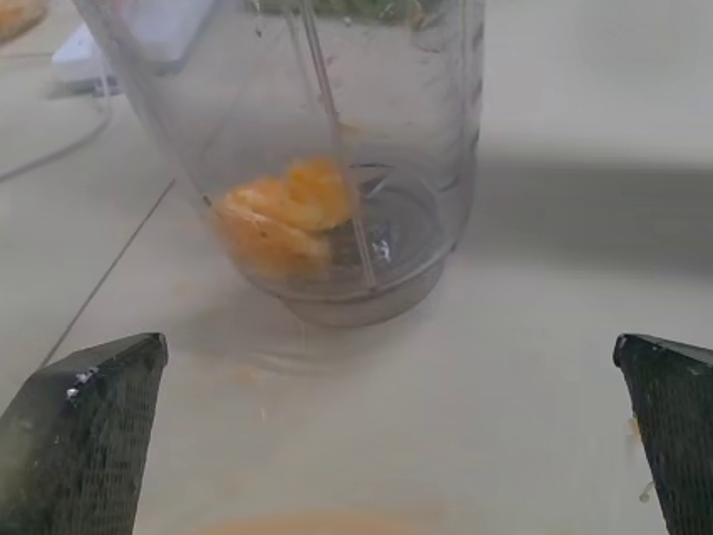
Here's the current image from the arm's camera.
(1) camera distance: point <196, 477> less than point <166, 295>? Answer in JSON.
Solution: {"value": true}
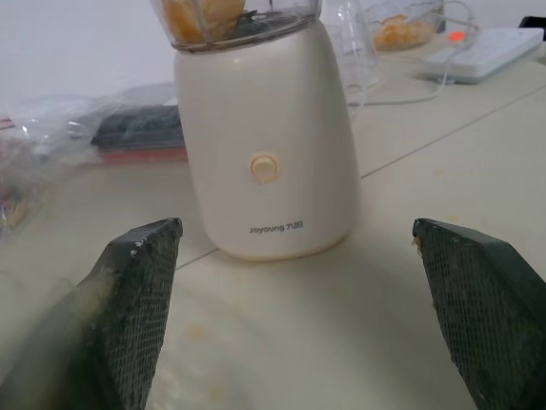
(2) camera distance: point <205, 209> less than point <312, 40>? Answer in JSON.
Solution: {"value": false}
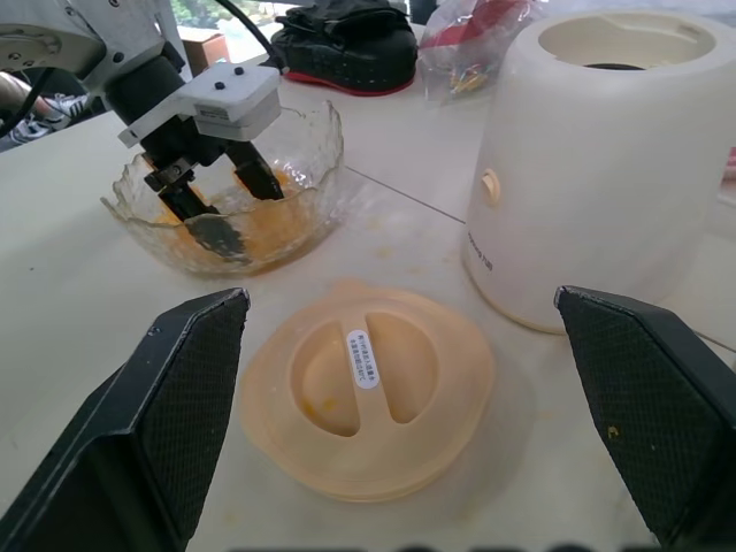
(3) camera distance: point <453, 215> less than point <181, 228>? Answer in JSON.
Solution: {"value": false}
